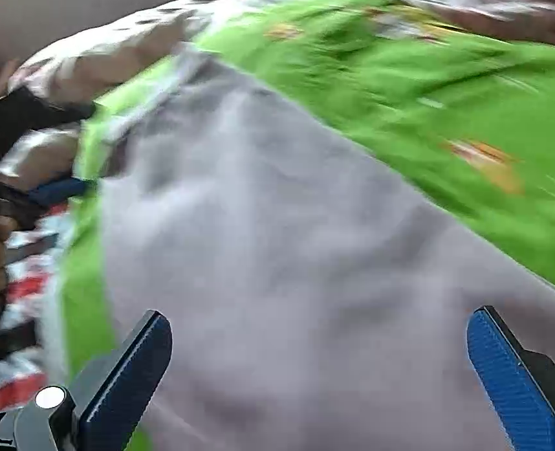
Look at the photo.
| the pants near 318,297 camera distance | 19.5 centimeters |
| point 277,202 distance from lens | 24.1 centimeters |
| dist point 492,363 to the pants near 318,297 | 11.2 centimeters |
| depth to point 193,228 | 24.6 centimeters |
